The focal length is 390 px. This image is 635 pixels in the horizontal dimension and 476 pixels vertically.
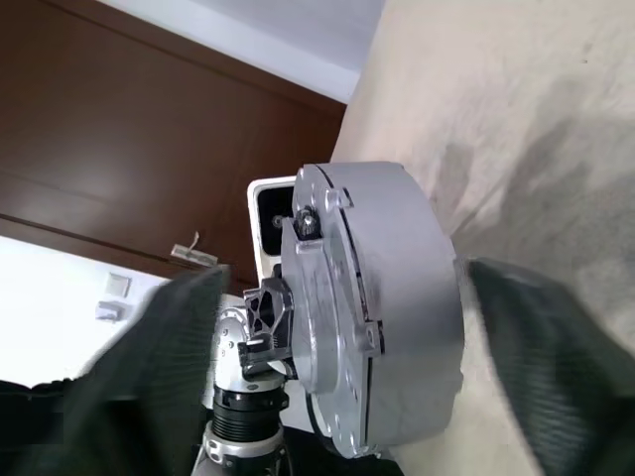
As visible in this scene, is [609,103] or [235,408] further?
[235,408]

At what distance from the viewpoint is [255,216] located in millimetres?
249

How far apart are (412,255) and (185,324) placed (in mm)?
54

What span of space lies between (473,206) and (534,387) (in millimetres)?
241

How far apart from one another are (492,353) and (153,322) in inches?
2.79

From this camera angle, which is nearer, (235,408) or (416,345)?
(416,345)

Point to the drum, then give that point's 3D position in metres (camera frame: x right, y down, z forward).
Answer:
(402,288), at (0.021, 0.011, 0.092)

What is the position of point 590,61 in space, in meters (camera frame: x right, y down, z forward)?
(0.160, -0.103, 0.226)

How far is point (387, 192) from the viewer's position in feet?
0.349

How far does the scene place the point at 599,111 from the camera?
0.211m

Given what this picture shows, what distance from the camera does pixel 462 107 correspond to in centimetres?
34.8

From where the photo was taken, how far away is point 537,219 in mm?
235

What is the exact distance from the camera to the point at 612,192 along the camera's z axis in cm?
19.2

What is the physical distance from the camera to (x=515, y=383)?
0.079m

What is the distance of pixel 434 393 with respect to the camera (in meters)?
0.098

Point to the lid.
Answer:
(322,328)

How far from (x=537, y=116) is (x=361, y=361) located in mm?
239

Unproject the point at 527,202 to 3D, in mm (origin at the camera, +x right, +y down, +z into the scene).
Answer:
(134, -23, 245)
